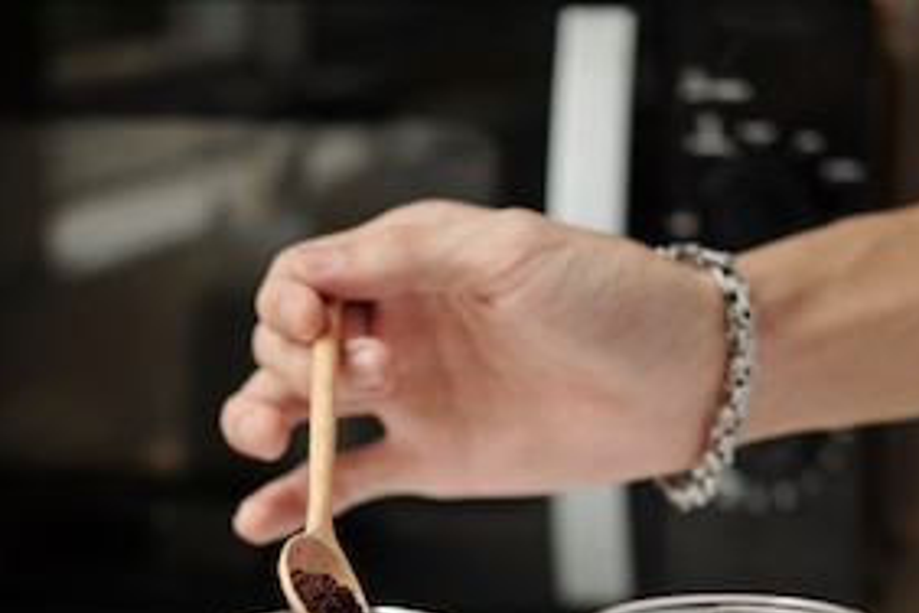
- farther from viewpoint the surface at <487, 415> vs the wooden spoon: the surface at <487, 415>
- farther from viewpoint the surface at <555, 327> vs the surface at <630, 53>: the surface at <630, 53>
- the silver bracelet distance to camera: 121 centimetres
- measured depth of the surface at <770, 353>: 121 centimetres
